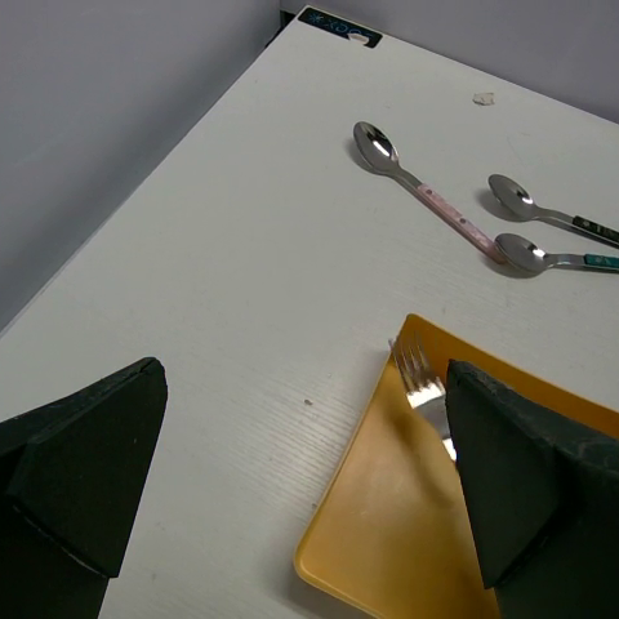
The lateral offset of the pink-handled spoon from the gripper fingertips is six centimetres to the right.
Relative to the camera, the yellow-orange tray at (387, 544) sits at a depth of thirty-seven centimetres.
The pink-handled spoon lies at roughly fifty-two centimetres from the camera.
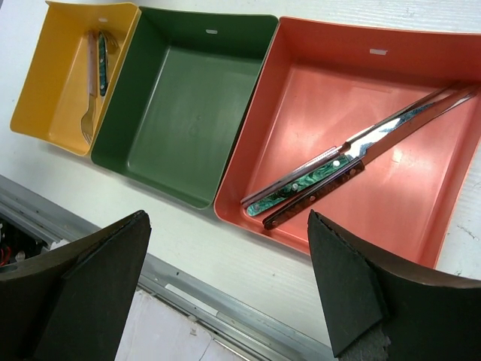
The lateral offset of the red tray at (333, 79) from the gripper fingertips is ten centimetres to the right.
Relative to the camera, the red tray at (333, 79) sits at a depth of thirty-one centimetres.
The green tray at (192, 64) lies at roughly thirty-nine centimetres from the camera.
